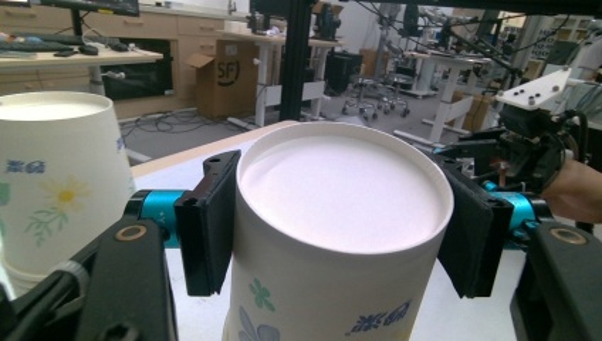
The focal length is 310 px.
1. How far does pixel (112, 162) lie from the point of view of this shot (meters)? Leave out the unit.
0.160
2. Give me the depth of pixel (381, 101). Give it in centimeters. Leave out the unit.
385.3
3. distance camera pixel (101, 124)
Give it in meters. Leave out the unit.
0.150
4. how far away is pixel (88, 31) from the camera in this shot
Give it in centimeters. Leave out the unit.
202.7
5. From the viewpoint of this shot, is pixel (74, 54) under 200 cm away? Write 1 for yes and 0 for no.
1
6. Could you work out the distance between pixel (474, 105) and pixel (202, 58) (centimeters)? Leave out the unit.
259.6
